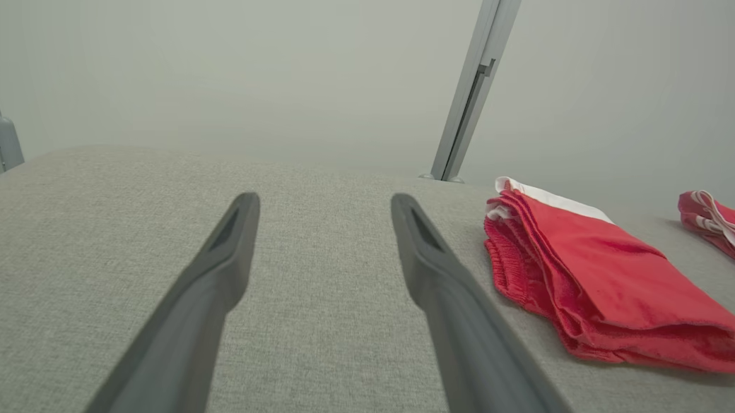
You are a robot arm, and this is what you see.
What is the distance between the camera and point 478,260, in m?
0.32

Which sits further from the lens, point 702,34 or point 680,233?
point 702,34

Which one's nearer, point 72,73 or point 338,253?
point 338,253

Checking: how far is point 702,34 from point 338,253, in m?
0.86

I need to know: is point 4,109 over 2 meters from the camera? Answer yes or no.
no

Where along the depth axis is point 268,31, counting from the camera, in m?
0.63

